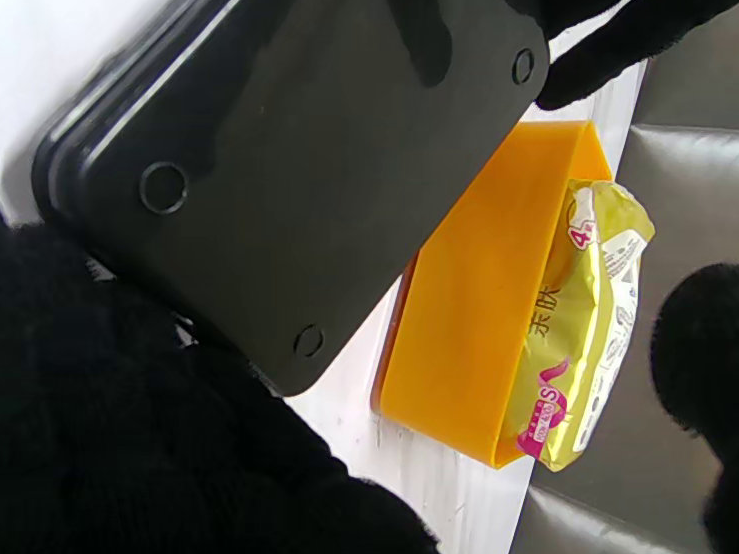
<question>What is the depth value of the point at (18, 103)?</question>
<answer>Its depth is about 4.6 inches.</answer>
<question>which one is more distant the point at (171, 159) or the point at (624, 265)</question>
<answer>The point at (624, 265) is more distant.</answer>
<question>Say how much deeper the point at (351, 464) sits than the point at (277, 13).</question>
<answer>The gap is 7.0 inches.</answer>
